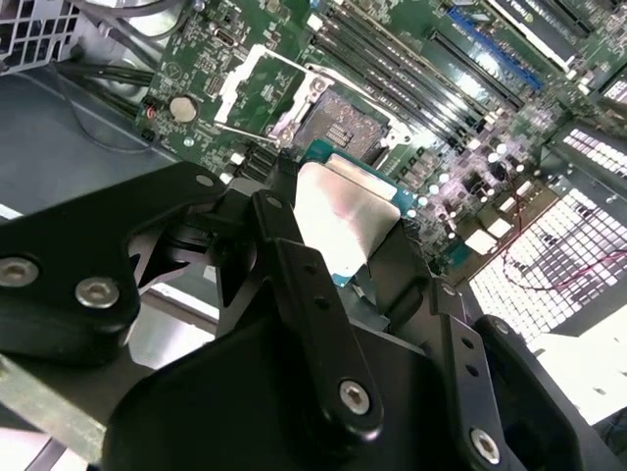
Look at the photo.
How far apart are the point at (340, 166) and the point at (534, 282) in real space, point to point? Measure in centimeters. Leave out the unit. 35
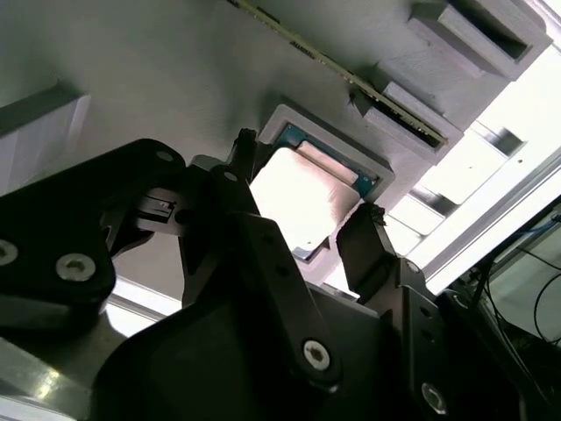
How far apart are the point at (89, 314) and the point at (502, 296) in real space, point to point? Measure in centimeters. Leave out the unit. 140
